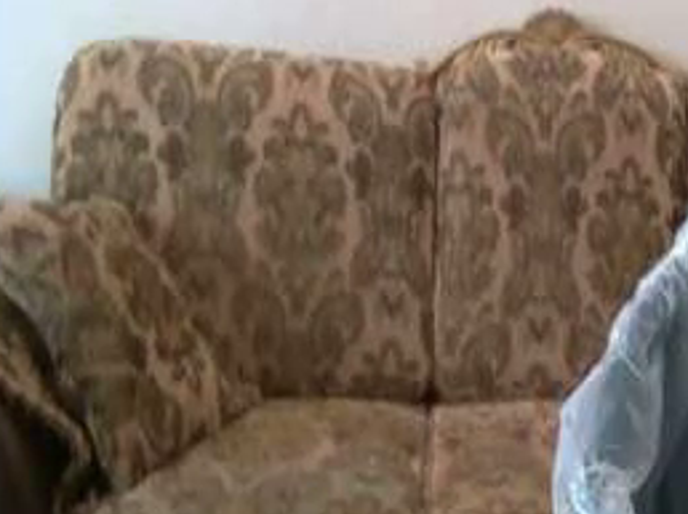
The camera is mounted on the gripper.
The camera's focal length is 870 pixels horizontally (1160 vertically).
how far away is the point at (292, 102) from the camera in this shot
Measure in feet. No need to be exact. Just the number.

6

As seen in the photo, which lies farther from the camera: the point at (262, 272) or the point at (102, 33)?

point at (102, 33)

From the camera, how far is the point at (113, 512), in feet? No need to be exact. Just the number.

4

Find the depth of the point at (636, 222). Measure in feet. No need to be exact. Just the number.

6

